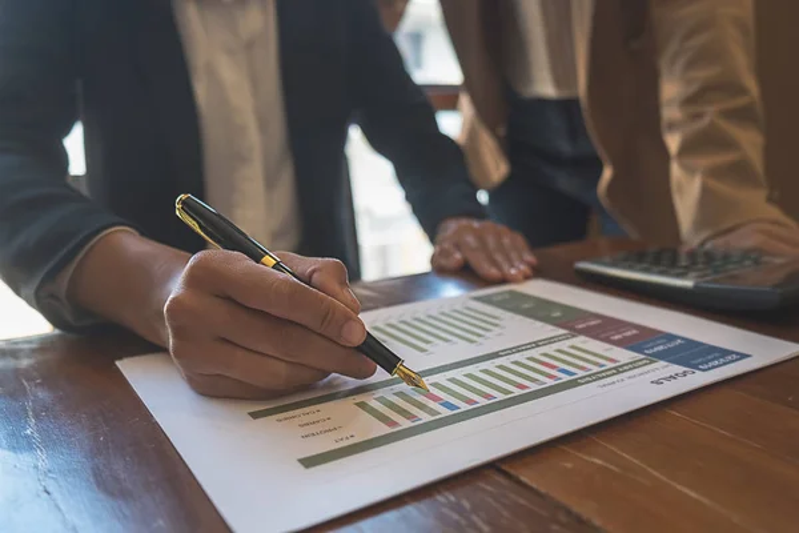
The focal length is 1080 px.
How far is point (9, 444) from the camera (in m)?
0.435
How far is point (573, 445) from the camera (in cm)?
42.3
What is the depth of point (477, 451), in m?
0.414
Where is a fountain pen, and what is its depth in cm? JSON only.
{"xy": [263, 256], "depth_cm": 48.1}
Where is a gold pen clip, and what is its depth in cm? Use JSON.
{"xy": [191, 220], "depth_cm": 48.9}
